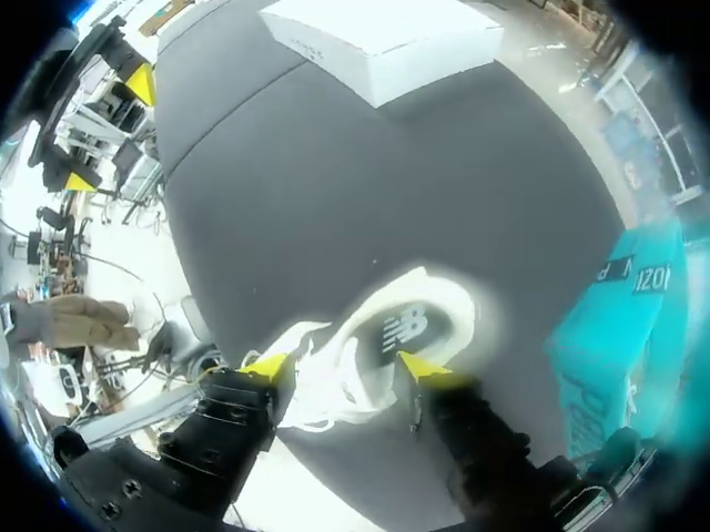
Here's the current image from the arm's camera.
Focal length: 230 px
- Does pixel (153,279) or pixel (470,192) sit farther from the camera?
- Farther: pixel (153,279)
- how far pixel (371,255) from pixel (153,279)
Measure in cm.
- Around 180.3 centimeters, point to point.
- How far away does pixel (371,255) sit from the point where this was shot in cm?
- Roughly 26.6 centimeters from the viewpoint.
- Estimate depth: pixel (482,217). Measure in cm.
- Close to 24.3 centimeters.
- Depth of pixel (448,236) from the viewer in cm?
- Roughly 25.0 centimeters from the viewpoint.
